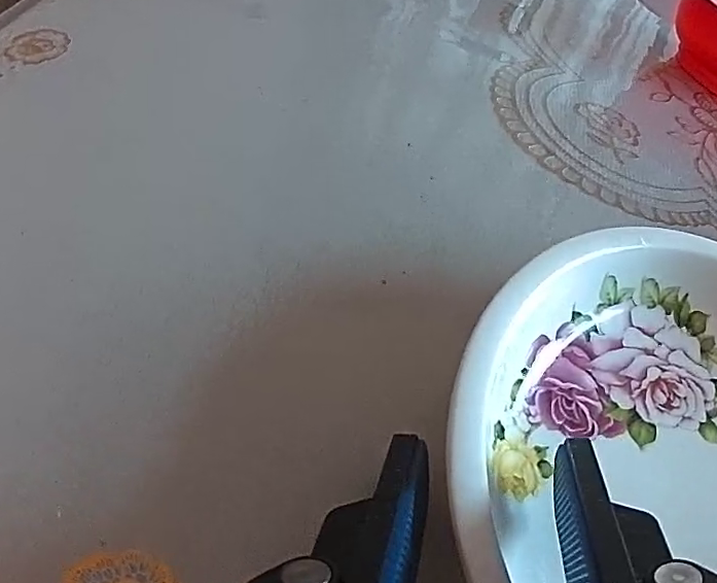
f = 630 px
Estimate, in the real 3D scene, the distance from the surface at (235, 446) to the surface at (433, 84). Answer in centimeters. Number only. 16.9
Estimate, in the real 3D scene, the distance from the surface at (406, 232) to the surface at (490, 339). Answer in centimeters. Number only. 6.7
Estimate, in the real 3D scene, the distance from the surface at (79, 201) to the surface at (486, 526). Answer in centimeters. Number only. 13.6
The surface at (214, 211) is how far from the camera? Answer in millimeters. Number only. 174
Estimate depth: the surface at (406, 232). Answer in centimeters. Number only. 18.4
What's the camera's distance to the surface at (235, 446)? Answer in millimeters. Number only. 131
